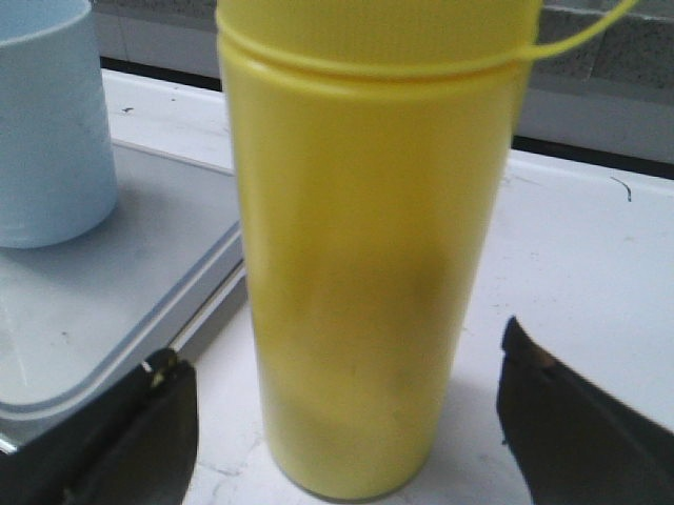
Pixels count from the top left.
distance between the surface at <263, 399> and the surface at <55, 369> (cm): 7
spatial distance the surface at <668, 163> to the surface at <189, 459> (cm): 35
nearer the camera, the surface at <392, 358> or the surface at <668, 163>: surface at <392, 358>
